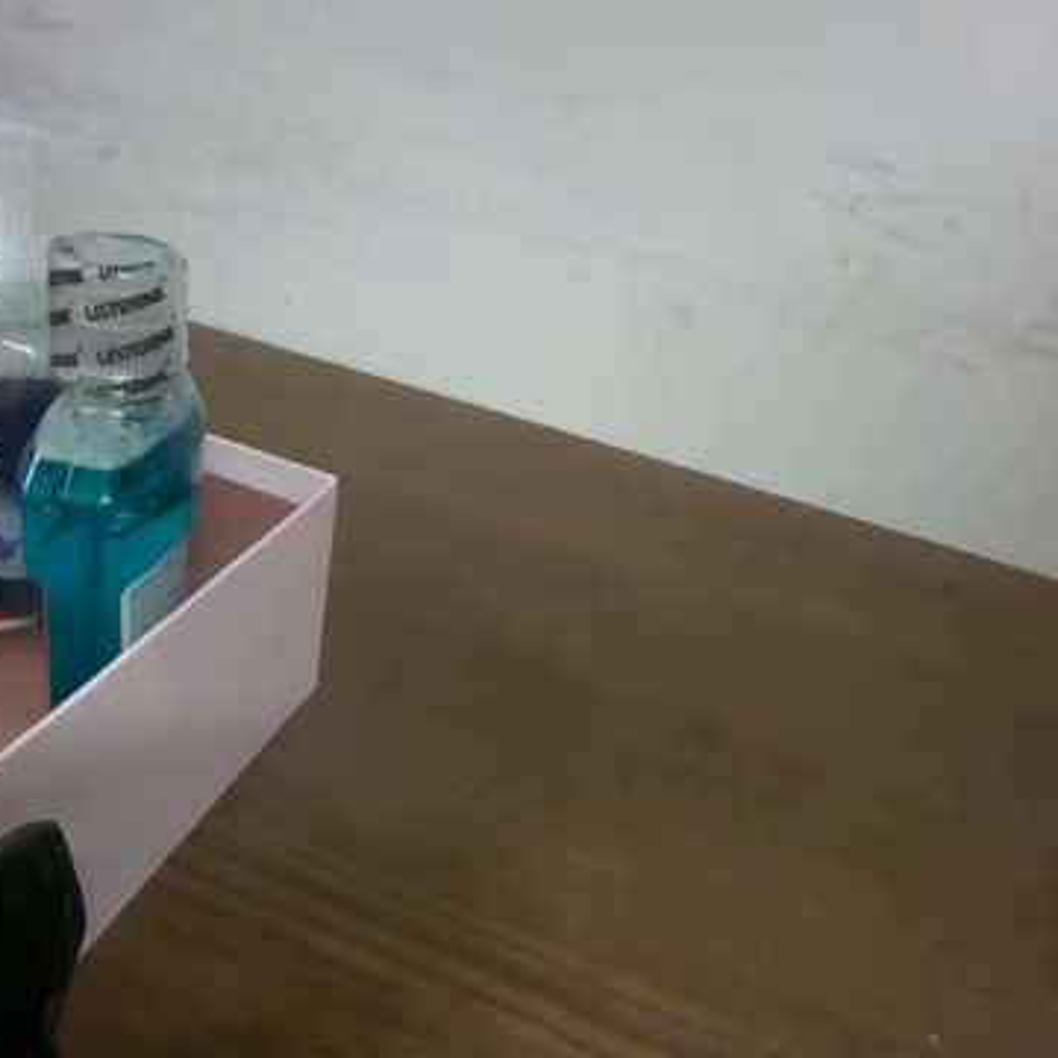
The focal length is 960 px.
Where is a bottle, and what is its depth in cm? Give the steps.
Pixel: (116, 454)
Edge pixels: (24, 464), (196, 478)
Apparent size = sqrt((196 - 24)^2 + (478 - 464)^2) = 173 px
Physical size: about 4.1 cm
Distance from the camera = focal length * physical size / apparent size = 960 * 4.1 / 173 = 22.8 cm
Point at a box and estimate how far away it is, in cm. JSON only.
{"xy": [116, 765], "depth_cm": 24.0}
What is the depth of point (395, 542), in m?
0.477
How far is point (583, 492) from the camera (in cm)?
56.9
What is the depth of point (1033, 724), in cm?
44.8
